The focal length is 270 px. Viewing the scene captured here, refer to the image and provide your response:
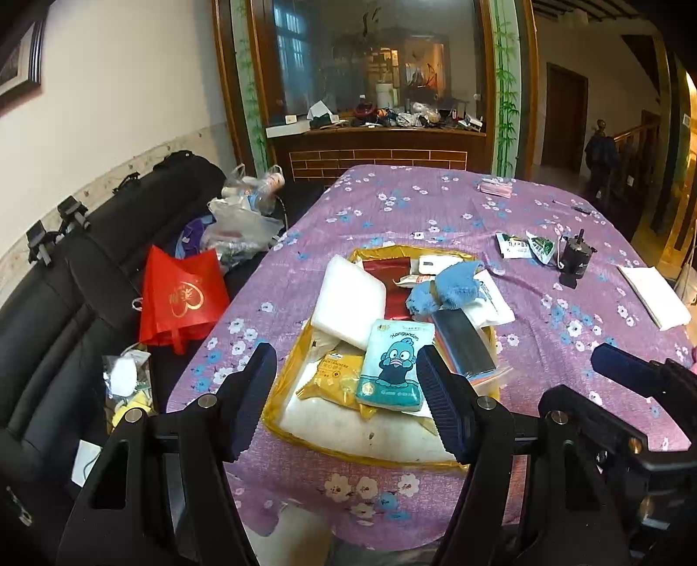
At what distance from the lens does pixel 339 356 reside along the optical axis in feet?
0.808

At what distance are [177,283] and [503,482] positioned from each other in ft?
2.697

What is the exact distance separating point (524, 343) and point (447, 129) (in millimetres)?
1193

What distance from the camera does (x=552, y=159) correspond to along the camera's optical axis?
3092mm

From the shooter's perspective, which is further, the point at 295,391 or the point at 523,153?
the point at 523,153

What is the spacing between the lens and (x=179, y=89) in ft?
3.340

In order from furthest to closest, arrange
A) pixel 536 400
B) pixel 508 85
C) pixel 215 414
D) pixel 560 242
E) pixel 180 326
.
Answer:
pixel 508 85, pixel 180 326, pixel 560 242, pixel 536 400, pixel 215 414

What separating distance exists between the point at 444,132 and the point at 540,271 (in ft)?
3.368

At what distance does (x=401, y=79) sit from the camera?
112.6 centimetres

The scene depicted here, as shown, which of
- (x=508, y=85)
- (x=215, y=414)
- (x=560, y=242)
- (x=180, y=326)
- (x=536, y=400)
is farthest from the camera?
(x=508, y=85)

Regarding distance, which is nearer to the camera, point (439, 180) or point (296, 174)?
point (439, 180)

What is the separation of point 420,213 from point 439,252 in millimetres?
214

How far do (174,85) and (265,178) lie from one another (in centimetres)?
88.7

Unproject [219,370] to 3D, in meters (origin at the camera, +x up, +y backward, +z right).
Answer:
(-0.100, -0.273, -0.148)

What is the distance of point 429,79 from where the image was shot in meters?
1.081

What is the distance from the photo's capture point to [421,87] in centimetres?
111.7

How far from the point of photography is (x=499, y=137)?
116.1 cm

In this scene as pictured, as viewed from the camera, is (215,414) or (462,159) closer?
(215,414)

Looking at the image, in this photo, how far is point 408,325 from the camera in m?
0.216

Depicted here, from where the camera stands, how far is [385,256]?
0.388 meters

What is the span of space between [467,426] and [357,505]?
0.572 feet

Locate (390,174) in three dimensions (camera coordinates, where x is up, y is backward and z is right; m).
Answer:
(0.326, -0.756, 0.125)

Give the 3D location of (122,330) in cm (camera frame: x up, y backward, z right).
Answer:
(-15.9, -66.3, -76.5)
